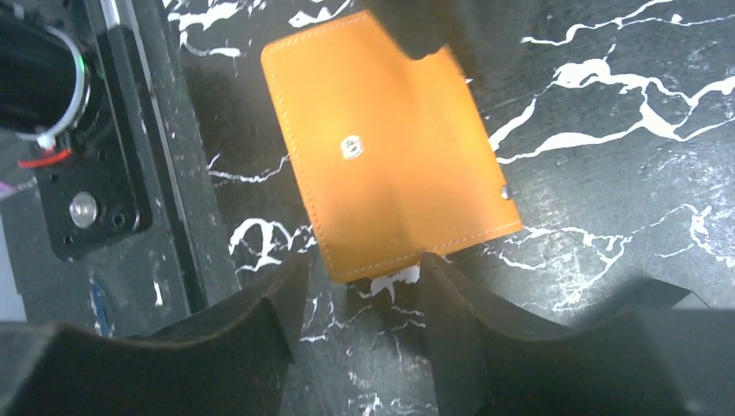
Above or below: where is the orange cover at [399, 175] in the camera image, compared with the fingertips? above
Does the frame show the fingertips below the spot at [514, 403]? no
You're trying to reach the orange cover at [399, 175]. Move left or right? right
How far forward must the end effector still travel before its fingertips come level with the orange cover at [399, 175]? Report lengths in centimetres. 2.5 centimetres
